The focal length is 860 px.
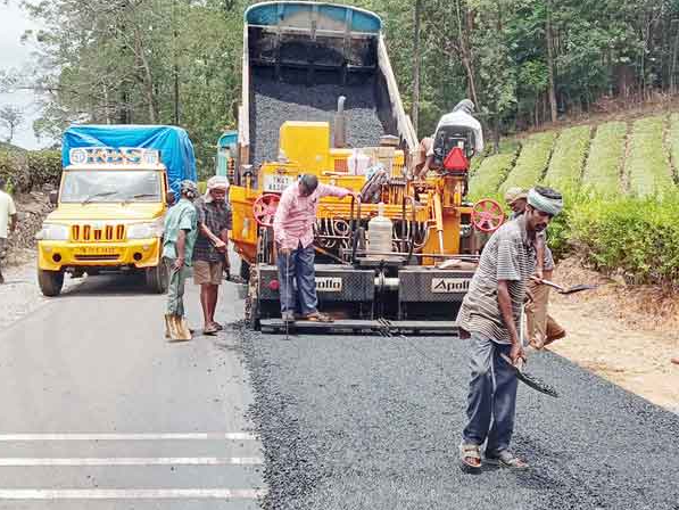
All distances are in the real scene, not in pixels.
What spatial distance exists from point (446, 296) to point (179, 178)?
9399 millimetres

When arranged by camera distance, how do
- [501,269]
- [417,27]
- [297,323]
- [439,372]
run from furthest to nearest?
[417,27] > [297,323] > [439,372] > [501,269]

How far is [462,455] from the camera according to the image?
520 centimetres

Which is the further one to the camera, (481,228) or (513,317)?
(481,228)

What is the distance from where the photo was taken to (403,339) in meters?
9.01

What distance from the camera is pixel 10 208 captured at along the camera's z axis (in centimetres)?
1441

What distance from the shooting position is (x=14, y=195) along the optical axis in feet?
70.9

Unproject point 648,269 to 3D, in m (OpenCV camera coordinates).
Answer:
(3.70, 0.17, 10.44)

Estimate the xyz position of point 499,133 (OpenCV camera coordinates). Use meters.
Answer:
(9.82, -7.42, 53.33)

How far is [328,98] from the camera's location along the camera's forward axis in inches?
540

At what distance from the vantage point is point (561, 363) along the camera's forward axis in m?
8.39

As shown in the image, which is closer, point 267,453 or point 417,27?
point 267,453

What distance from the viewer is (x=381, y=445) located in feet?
18.2

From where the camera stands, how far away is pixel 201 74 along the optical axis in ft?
135

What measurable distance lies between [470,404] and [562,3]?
55.1 metres

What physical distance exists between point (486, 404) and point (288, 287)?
4211 mm

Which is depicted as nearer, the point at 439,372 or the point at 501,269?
the point at 501,269

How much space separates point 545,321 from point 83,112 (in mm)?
34521

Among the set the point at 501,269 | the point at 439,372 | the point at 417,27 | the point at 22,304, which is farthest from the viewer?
the point at 417,27

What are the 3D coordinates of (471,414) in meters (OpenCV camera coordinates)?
(0.80, 0.98, 5.29)

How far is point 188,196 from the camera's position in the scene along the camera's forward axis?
30.8 feet

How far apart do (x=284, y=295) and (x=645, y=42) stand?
52.1 meters

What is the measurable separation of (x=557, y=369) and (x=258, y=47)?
816 centimetres
